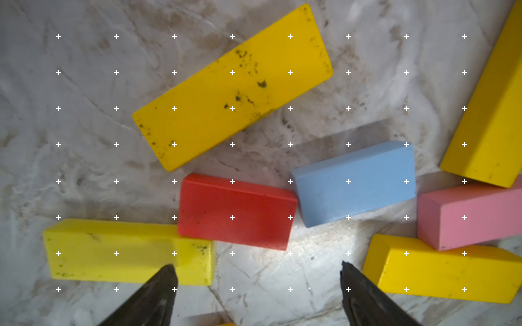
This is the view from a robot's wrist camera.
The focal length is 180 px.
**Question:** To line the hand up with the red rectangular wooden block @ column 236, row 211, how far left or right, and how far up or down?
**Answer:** Centering the claw on the red rectangular wooden block @ column 236, row 211 means moving it 0.011 metres left and 0.025 metres up.

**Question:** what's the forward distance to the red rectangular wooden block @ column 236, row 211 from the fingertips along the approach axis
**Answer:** The fingertips would come level with the red rectangular wooden block @ column 236, row 211 after a forward move of 0.016 metres.

